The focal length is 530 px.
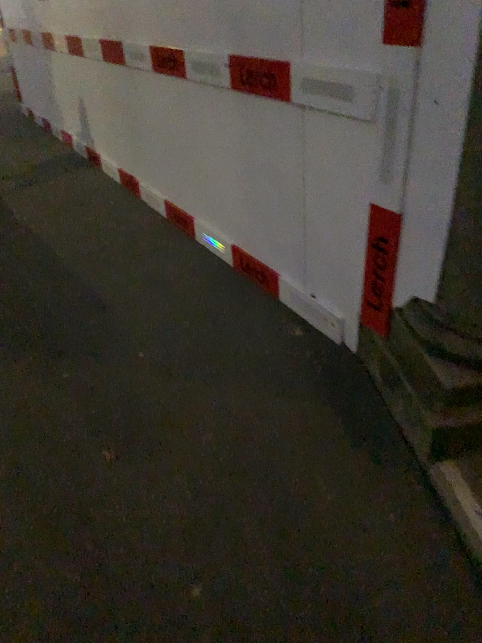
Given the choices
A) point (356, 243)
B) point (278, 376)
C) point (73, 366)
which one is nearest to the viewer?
point (356, 243)

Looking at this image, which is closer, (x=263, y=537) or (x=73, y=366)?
(x=263, y=537)

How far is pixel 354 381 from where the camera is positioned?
7.11 ft

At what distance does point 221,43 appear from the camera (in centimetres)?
247

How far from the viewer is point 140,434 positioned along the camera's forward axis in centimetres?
201

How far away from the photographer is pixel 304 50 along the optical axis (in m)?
1.97

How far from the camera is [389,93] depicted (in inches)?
65.5

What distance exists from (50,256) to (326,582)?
2.68 m

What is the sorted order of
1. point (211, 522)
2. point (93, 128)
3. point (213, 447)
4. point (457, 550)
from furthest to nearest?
point (93, 128), point (213, 447), point (211, 522), point (457, 550)

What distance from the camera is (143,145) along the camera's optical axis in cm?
388

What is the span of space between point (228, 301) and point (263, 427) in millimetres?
935

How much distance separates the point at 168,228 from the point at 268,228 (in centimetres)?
122

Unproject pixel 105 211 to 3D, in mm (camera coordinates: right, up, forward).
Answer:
(-1026, 790, 4059)

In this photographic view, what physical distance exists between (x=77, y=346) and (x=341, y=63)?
65.2 inches

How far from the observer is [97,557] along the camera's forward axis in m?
1.58

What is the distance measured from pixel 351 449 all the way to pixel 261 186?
1.35m

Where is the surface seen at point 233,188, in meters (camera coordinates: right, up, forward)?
(-0.03, 0.68, 2.86)

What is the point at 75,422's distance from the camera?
6.85 feet

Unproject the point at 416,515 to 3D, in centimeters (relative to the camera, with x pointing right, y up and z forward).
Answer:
(53, -61, 161)

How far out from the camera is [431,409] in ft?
5.67

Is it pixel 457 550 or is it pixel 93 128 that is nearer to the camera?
pixel 457 550

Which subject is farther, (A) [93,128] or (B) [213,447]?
(A) [93,128]

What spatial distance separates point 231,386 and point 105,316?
2.90 ft
